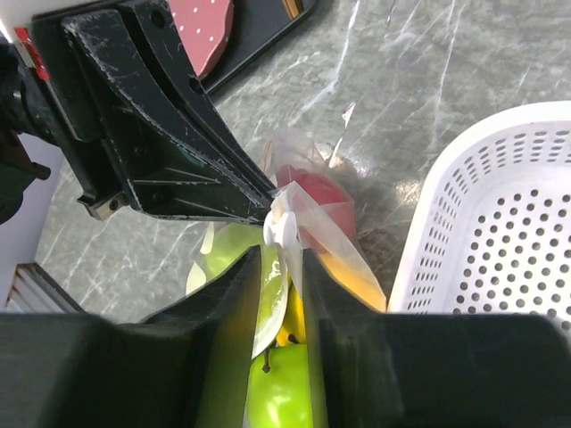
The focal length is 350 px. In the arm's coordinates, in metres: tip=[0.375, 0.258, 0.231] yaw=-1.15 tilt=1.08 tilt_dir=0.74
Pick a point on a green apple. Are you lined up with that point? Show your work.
Green apple: pixel (278, 401)
Going straight down, the gripper lands at: (400, 255)
Error right in the picture ~ -0.043 m
Error up in the picture ~ -0.092 m
Picture right, in the arm's axes = (cos(yaw), sin(yaw)) = (cos(-1.15), sin(-1.15)) = (0.408, -0.913)
Picture up, in the arm's axes = (-sin(yaw), cos(yaw)) = (0.913, 0.408)
Move = error right * picture right + error up * picture up = -0.043 * (0.408, -0.913) + (-0.092) * (0.913, 0.408) = (-0.102, 0.002) m
New position = tip + move = (0.375, 0.258) + (-0.102, 0.002) = (0.273, 0.260) m
Length of the move = sqrt((-0.102)**2 + 0.002**2) = 0.102 m
Lined up (within 0.02 m)? 0.102 >= 0.02, so no
